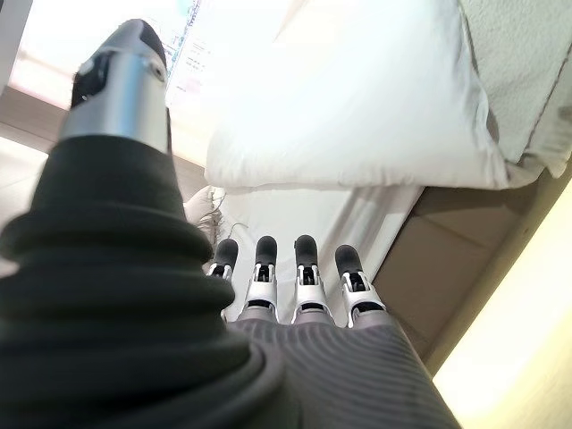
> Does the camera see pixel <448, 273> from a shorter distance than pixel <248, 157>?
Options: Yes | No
Yes
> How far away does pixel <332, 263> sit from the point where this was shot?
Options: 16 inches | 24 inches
24 inches
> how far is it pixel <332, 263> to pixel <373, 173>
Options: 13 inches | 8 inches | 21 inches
8 inches
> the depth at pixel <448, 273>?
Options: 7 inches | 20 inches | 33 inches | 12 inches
20 inches
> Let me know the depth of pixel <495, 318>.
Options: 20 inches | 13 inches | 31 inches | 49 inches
20 inches
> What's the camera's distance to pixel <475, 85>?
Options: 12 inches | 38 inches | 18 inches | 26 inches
18 inches
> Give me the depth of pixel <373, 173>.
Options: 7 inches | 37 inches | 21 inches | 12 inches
21 inches
